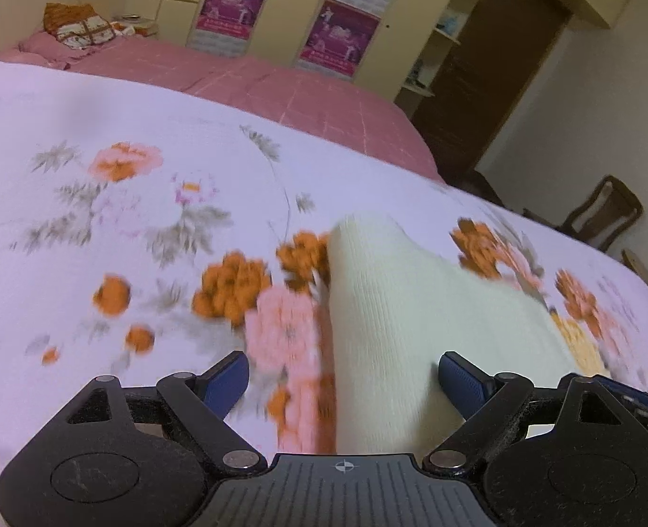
Input: How do point (234, 81) and point (56, 346) compare, which is closer to the camera? Answer in a sentence.
Output: It's point (56, 346).
Input: Depth of point (577, 46) from the viewer? Round it. Answer in a sentence.
Output: Its depth is about 210 cm.
Input: Report the point-to-point distance between point (577, 46) and point (241, 92). Round it. Tell me briefly.
Output: Close to 303 cm.
Input: Which is closer: point (196, 450), point (126, 46)? Tell me briefly.
Output: Should be point (196, 450).
Input: I'd like to know which is nearer the camera: point (544, 34) or point (241, 92). Tell me briefly.
Output: Point (241, 92).
